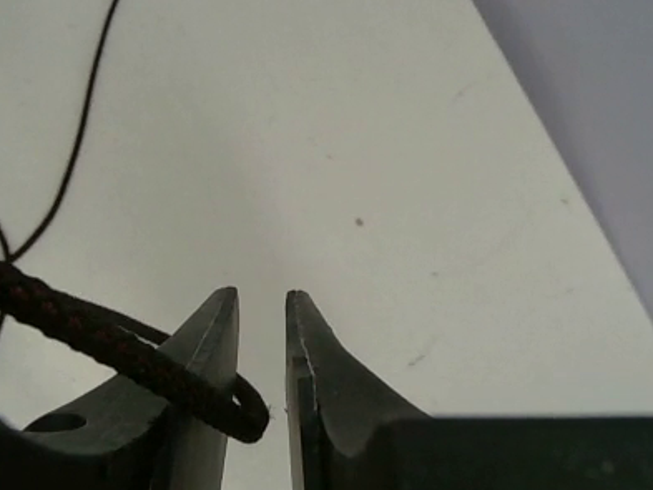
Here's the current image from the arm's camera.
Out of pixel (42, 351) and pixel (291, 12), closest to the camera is pixel (42, 351).
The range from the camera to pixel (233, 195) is 46.6 centimeters.
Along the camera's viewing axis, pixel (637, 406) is 56.5 centimeters out.
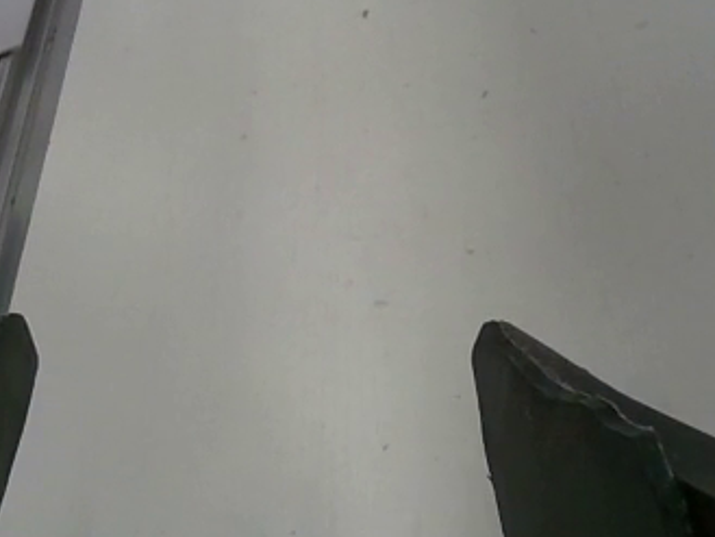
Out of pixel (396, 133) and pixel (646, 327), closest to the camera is pixel (646, 327).
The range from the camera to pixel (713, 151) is 37.1 centimeters.
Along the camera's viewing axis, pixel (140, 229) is 44.9 centimeters out.
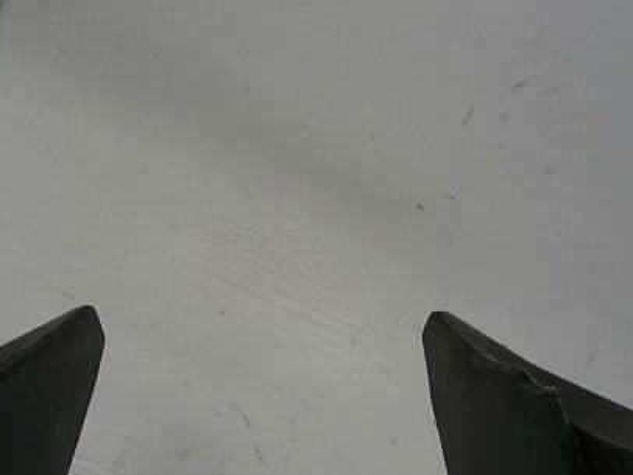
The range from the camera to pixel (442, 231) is 37.3 centimeters.
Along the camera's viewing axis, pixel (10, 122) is 33.6 centimeters out.
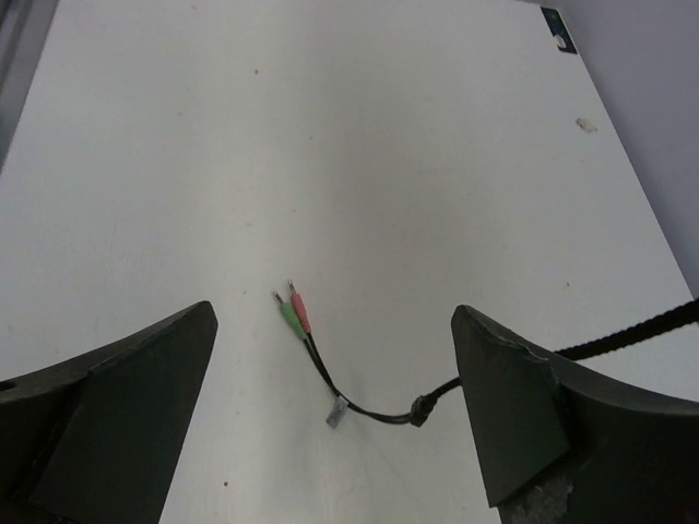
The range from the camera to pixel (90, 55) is 42.9 centimeters.
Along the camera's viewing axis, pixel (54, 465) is 7.0 centimeters out.
